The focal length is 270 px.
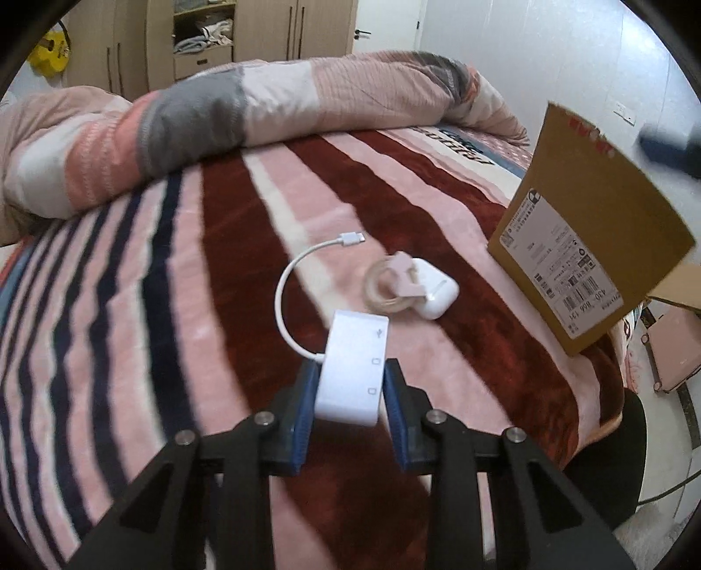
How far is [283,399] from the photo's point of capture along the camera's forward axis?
0.09 metres

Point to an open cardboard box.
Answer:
(587,245)

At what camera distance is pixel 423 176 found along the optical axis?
13.80 inches

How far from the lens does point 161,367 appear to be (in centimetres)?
15.5

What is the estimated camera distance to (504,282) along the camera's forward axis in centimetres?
23.8

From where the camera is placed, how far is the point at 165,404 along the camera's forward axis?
0.14 m

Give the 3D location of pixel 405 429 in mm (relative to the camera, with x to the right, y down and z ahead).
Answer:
(17, 41, 74)

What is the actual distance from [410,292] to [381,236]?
8.4 centimetres

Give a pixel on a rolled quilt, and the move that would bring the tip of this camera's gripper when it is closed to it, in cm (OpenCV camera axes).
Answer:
(262,114), offset (-14.4, -33.5, 22.1)

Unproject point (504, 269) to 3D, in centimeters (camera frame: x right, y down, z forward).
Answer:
(16.5, -2.9, 25.2)

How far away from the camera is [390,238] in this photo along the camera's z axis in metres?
0.25

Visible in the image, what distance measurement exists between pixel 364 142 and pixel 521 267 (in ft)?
1.20

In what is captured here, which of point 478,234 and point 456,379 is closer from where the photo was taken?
point 456,379

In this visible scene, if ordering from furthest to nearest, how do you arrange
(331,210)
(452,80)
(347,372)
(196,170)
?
(452,80) > (196,170) > (331,210) > (347,372)

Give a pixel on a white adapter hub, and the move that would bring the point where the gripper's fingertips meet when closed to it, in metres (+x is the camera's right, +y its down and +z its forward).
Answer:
(352, 373), offset (0.002, -0.001, -0.016)

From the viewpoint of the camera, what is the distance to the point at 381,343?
12.2 centimetres

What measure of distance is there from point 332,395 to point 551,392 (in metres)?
0.19

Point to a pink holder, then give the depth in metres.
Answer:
[394, 285], 0.194 metres

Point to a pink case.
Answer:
(675, 350)

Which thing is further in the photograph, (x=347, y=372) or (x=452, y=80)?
(x=452, y=80)

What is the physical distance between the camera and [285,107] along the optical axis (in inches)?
14.45

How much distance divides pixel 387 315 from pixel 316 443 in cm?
10.5

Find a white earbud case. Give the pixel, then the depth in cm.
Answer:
[433, 289], 20.1 cm
